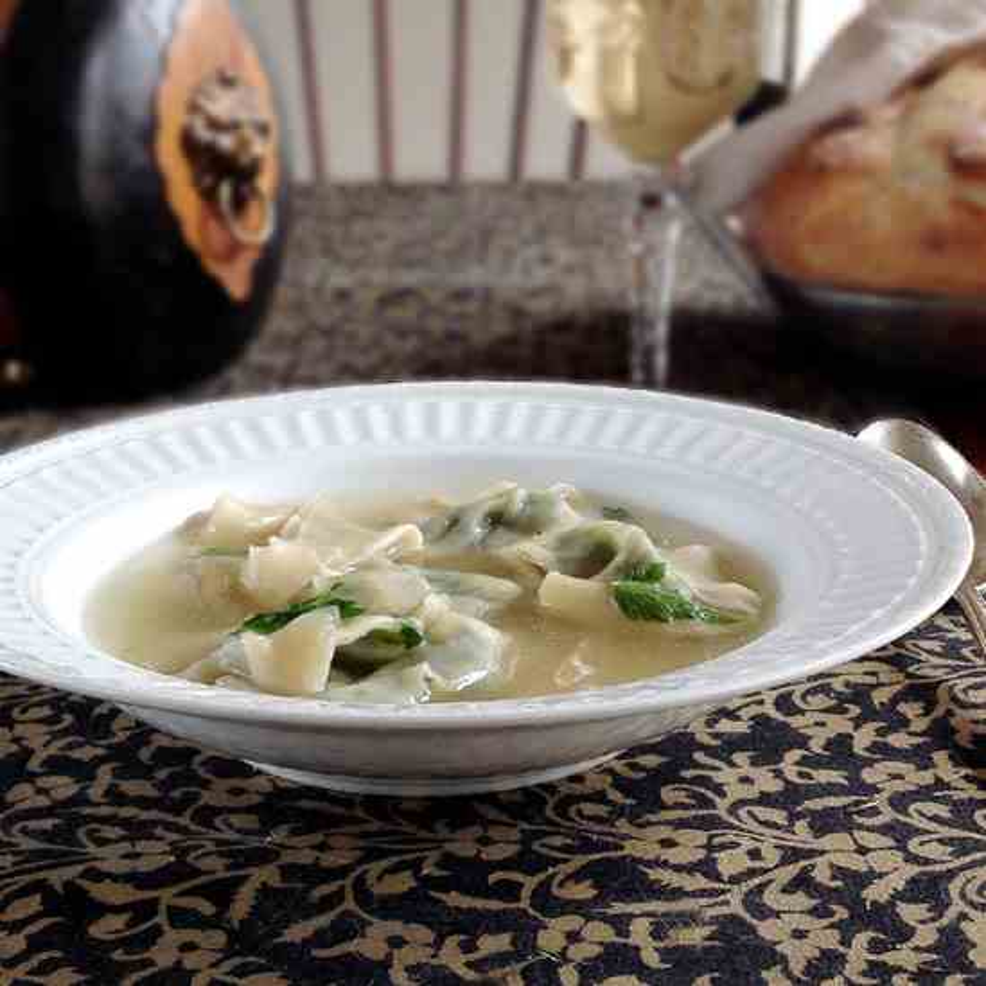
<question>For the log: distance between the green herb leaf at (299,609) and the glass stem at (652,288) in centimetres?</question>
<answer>52.0 cm</answer>
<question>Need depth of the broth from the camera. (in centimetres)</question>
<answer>59.8 cm</answer>
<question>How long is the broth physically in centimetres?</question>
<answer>15.6 cm</answer>
